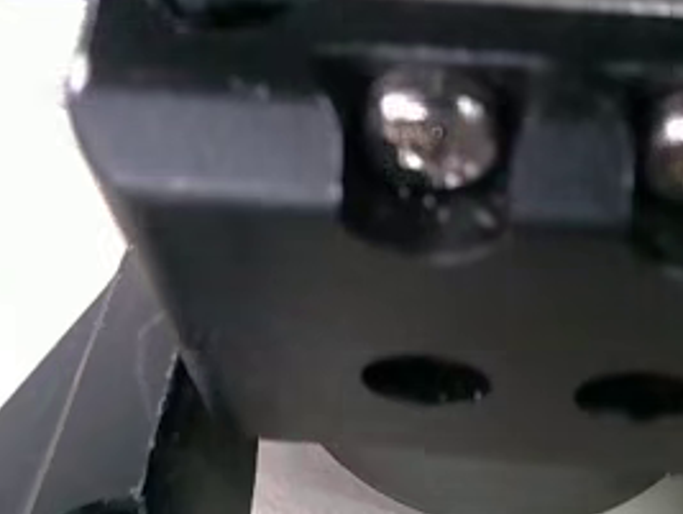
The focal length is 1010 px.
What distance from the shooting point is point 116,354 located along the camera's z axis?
0.071 metres

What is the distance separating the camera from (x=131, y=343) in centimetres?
7.1

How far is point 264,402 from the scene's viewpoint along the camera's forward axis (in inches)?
2.52

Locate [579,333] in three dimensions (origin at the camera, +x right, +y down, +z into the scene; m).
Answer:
(0.012, 0.004, 0.052)

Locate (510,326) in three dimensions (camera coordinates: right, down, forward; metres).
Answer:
(0.009, 0.003, 0.052)

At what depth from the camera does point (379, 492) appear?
0.318 ft

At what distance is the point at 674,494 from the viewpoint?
95 millimetres

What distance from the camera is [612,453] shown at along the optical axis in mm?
63

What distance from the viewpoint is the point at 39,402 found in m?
0.069

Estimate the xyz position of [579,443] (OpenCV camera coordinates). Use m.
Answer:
(0.014, 0.011, 0.062)

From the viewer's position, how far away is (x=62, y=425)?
6.7cm

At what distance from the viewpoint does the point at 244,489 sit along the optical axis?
8.3 cm
